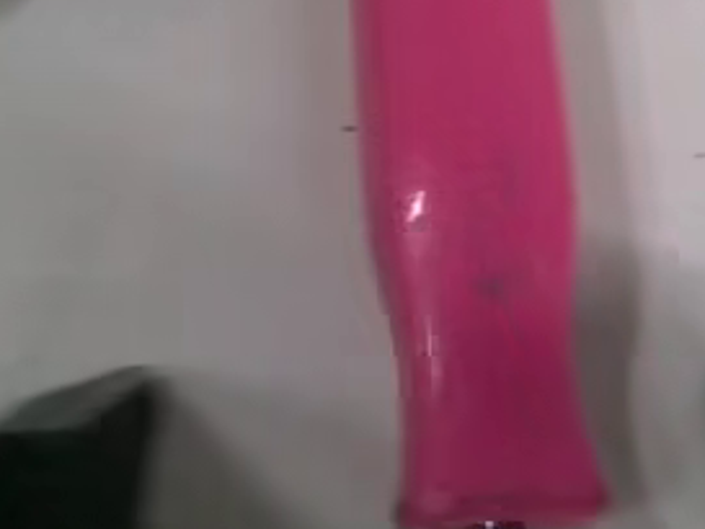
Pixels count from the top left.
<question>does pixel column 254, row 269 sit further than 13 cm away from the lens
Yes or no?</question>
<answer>No.</answer>
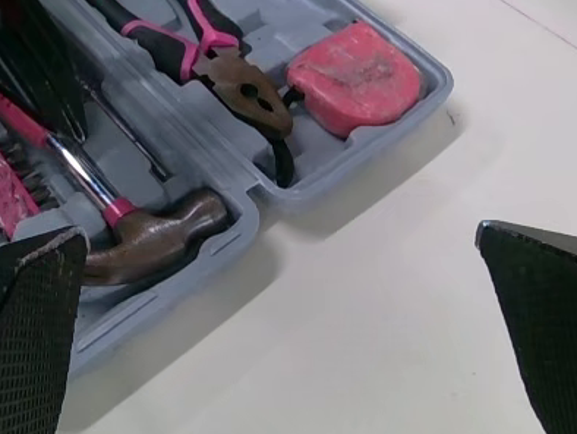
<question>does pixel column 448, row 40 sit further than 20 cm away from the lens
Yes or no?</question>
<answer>Yes.</answer>
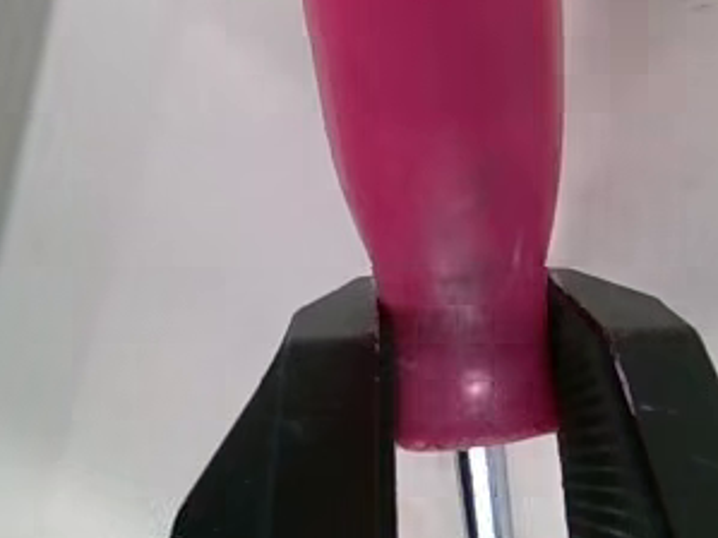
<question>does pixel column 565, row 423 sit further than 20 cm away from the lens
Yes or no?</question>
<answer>No.</answer>
